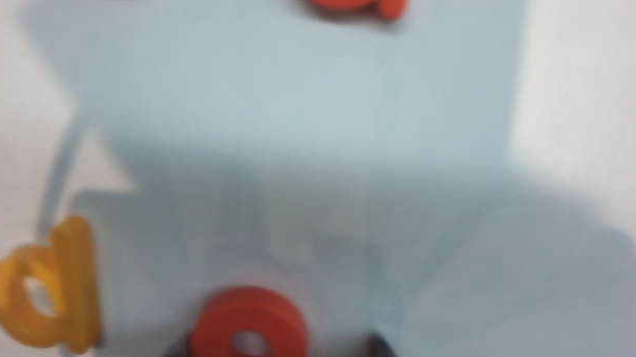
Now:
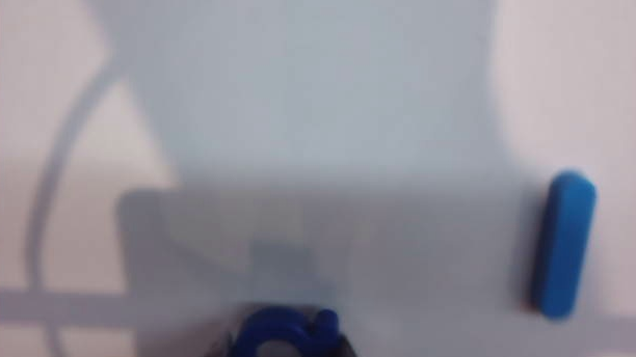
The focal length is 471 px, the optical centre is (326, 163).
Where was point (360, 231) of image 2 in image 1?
out of view
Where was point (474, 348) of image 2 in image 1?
out of view
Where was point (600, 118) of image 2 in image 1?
out of view
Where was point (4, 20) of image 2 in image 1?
out of view
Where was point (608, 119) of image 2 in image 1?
out of view
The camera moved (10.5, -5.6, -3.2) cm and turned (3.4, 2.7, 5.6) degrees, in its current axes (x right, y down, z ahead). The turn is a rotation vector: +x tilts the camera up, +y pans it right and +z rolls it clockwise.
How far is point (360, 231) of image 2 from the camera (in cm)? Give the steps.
Same point in image 1: out of view, so can't triangulate
Depth ≈ 10.3 cm
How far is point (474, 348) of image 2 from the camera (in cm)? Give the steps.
Same point in image 1: out of view, so can't triangulate
Depth ≈ 11.0 cm
